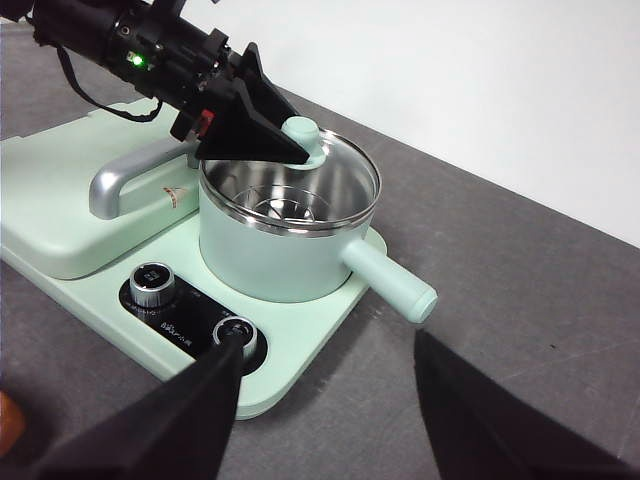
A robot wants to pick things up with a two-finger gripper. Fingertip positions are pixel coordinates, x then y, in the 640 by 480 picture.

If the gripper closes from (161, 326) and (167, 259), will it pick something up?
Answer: No

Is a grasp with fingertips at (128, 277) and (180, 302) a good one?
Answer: Yes

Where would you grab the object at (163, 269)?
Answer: [[128, 307], [176, 275]]

